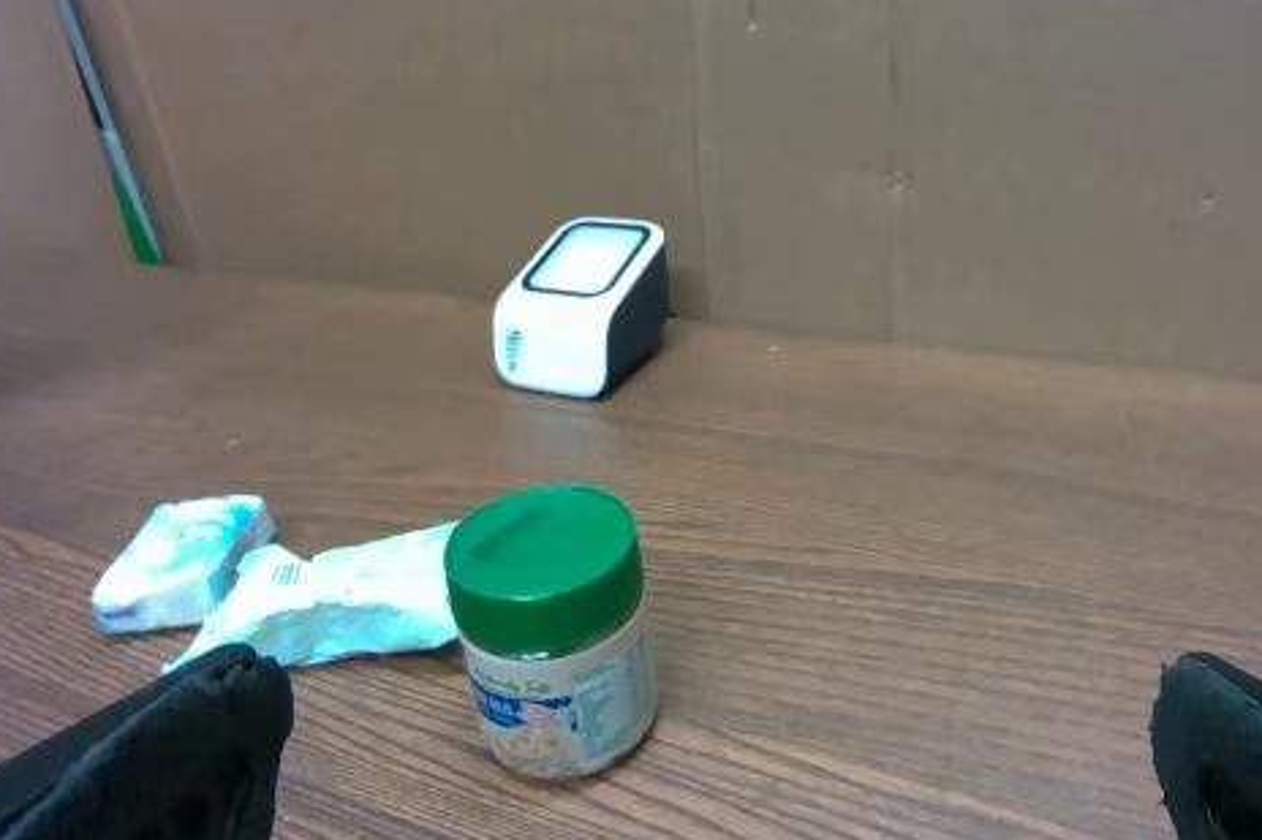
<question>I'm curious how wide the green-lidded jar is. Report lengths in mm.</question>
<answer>59</answer>
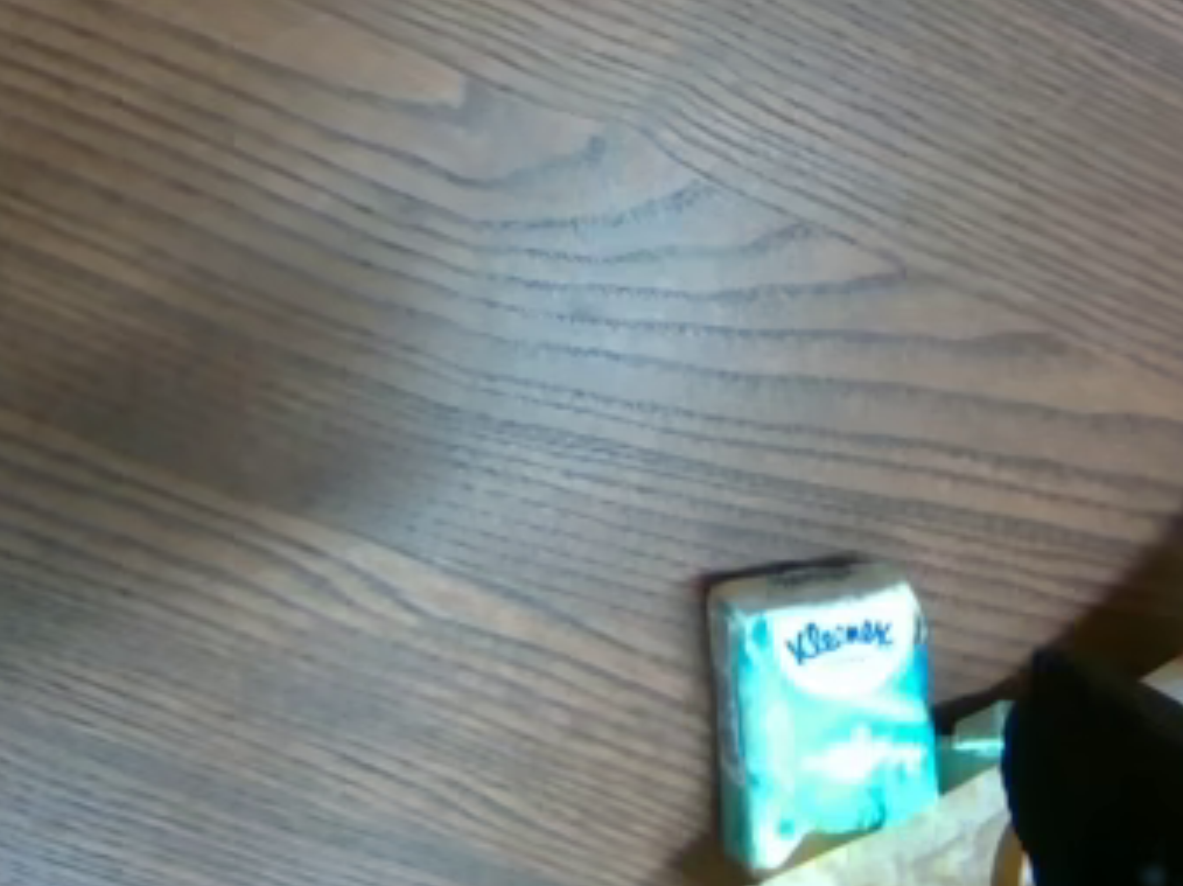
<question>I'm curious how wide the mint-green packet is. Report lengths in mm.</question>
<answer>54</answer>
